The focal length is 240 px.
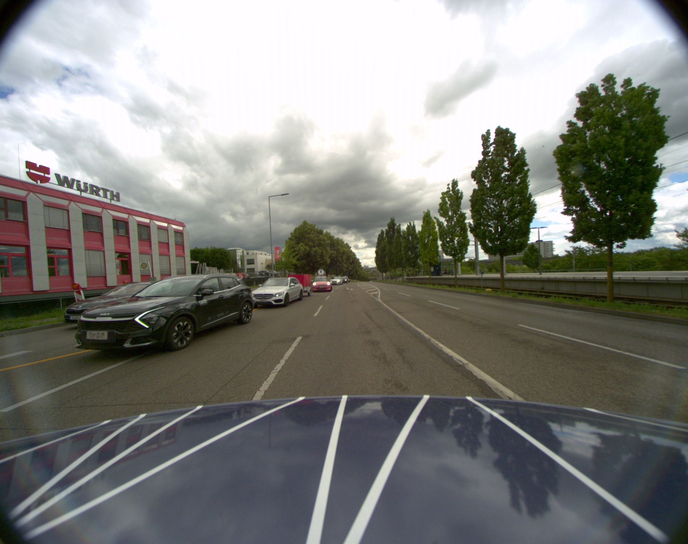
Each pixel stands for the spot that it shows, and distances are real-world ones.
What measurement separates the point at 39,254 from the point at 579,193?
29.4 meters

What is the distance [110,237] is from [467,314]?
2682 cm

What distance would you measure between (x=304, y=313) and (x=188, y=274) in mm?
24526

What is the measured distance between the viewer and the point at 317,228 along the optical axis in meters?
44.1

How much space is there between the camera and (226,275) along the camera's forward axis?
36.1 metres

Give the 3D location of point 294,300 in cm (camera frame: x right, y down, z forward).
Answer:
(-279, 142, 1329)

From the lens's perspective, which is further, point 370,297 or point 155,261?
point 155,261

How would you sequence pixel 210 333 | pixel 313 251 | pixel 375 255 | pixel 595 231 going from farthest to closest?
1. pixel 375 255
2. pixel 313 251
3. pixel 595 231
4. pixel 210 333

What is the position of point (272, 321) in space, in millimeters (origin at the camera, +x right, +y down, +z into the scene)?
(-2638, 1692, 8788)

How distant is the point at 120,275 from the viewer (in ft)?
81.8

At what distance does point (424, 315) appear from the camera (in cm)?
873

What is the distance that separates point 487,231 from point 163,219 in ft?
99.6

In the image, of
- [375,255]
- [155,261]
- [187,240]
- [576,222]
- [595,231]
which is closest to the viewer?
[595,231]

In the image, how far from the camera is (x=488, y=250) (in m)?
14.2

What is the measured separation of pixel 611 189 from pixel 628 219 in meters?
1.12

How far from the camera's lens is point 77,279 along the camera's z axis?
17.6m

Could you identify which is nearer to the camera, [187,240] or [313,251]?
[187,240]

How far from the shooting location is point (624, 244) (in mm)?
7984

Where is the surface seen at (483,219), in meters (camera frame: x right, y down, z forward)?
(8.41, -3.38, 14.72)

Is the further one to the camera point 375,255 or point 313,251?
point 375,255

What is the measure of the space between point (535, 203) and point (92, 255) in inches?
1221

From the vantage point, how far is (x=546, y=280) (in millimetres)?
17120

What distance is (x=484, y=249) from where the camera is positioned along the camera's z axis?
47.5ft
